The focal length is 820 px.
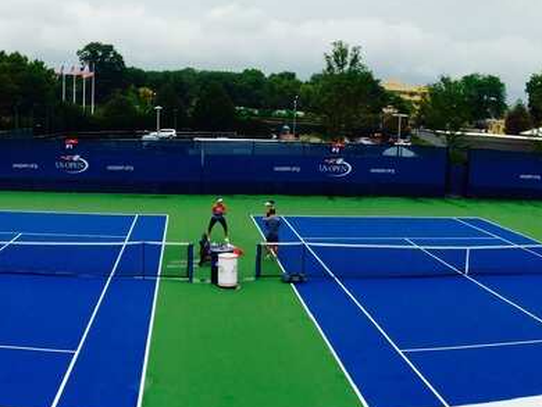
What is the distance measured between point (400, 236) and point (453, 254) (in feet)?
16.5

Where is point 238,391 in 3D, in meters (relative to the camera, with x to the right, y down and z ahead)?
(-0.54, 3.11, 13.52)

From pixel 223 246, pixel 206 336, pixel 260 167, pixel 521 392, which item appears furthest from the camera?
pixel 260 167

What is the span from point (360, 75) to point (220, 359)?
60870 millimetres

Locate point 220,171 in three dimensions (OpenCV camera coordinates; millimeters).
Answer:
(-2593, -1617, 42041)

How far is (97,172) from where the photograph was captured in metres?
41.2

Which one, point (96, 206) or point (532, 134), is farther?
point (532, 134)

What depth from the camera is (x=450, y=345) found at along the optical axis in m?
16.6

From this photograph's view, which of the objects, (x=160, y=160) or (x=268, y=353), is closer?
(x=268, y=353)

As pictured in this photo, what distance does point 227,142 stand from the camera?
5704cm

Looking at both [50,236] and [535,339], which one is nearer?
[535,339]

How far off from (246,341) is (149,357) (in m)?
2.26

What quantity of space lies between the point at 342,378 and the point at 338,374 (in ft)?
0.74

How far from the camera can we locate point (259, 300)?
788 inches

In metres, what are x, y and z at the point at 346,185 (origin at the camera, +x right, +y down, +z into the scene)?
(3.88, -0.91, 42.76)

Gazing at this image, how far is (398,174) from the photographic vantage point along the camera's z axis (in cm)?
4324

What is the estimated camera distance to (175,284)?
70.2ft

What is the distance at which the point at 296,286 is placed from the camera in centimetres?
2160

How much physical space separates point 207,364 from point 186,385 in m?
1.22

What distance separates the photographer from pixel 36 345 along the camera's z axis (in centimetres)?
1559

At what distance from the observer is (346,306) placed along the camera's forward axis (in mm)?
19742

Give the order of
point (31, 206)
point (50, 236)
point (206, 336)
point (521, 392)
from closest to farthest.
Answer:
point (521, 392), point (206, 336), point (50, 236), point (31, 206)

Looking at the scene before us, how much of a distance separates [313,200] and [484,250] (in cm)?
1497
